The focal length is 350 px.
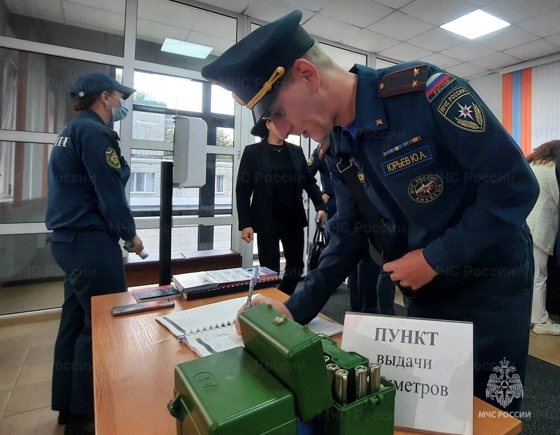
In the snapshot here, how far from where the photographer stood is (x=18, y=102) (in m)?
3.08

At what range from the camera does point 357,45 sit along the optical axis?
434cm

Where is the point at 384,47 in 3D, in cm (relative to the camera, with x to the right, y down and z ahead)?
(132, -215, 438)

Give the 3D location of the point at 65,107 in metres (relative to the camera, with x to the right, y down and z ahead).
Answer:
(-2.09, -1.07, 3.38)

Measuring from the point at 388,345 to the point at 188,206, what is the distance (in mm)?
3317

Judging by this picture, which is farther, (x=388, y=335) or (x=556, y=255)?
(x=556, y=255)

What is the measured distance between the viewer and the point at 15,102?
3.05 m

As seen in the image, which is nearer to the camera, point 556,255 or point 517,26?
point 556,255

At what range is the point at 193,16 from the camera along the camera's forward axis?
3.52 meters

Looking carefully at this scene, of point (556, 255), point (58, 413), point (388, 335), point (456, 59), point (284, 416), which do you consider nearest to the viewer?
point (284, 416)

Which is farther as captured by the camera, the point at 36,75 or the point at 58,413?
the point at 36,75

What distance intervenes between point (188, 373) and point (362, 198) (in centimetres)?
60

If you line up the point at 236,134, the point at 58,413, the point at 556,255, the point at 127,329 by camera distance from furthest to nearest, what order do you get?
the point at 236,134
the point at 556,255
the point at 58,413
the point at 127,329

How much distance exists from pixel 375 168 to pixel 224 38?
3638 mm

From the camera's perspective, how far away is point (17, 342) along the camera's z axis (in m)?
2.56

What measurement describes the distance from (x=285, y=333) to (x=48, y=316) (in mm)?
3317

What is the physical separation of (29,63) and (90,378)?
2921 mm

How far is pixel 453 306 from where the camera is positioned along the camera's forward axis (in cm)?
85

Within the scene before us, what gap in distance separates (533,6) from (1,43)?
4.84 metres

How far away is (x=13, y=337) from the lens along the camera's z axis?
8.69ft

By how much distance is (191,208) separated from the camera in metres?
3.73

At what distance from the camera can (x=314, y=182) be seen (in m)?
2.81

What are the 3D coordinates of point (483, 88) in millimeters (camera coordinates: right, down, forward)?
(3223, -2042, 5488)
